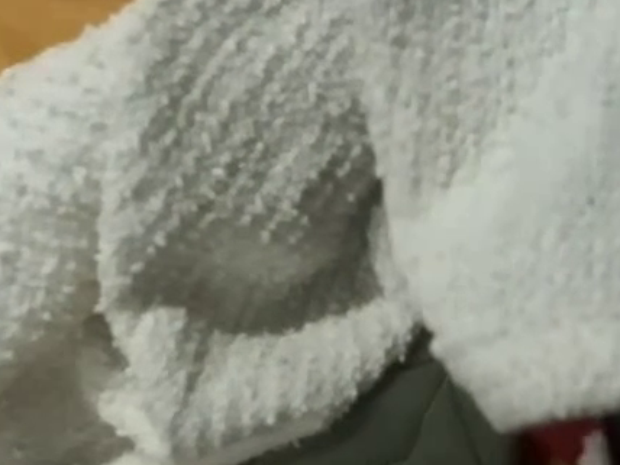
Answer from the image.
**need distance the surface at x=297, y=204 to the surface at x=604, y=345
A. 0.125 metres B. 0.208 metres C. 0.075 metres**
C. 0.075 metres

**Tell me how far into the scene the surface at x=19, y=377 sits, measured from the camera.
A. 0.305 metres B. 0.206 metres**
B. 0.206 metres

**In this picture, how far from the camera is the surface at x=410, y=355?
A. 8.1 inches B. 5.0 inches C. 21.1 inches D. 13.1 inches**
A. 8.1 inches

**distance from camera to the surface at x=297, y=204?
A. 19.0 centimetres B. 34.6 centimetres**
A. 19.0 centimetres

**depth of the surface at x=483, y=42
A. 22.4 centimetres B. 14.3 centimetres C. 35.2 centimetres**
B. 14.3 centimetres

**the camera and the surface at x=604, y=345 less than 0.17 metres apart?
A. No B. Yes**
B. Yes

